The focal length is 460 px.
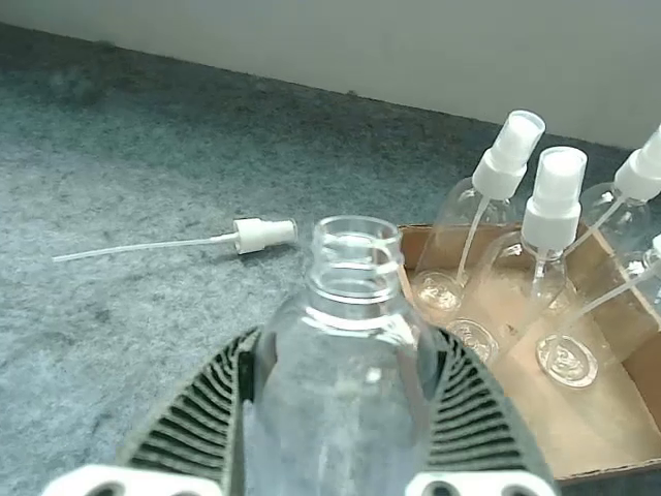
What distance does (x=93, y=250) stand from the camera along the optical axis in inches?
11.96

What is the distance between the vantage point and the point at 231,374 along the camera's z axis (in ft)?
0.341

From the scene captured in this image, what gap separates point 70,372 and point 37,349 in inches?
0.98

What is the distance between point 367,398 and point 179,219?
26.1 cm

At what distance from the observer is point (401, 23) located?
0.409 metres

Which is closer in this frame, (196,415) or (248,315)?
(196,415)

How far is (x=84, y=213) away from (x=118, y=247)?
4.2cm

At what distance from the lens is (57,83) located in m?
0.411

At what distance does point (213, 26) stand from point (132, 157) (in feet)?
0.522

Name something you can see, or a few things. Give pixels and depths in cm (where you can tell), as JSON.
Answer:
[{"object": "held bottle", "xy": [346, 382], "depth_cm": 10.5}, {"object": "clear bottle", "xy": [346, 321]}, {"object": "box", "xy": [609, 414], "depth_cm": 27.0}]

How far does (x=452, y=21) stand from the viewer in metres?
0.402

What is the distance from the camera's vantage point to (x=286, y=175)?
1.224ft

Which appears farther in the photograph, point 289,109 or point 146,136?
point 289,109

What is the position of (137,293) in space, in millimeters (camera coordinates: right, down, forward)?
(-126, 28, 287)

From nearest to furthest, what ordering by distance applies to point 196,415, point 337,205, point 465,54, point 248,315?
point 196,415, point 248,315, point 337,205, point 465,54

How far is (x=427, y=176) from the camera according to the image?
391 mm

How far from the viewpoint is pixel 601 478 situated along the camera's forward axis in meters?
0.245

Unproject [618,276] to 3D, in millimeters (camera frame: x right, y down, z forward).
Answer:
(143, 14, 242)
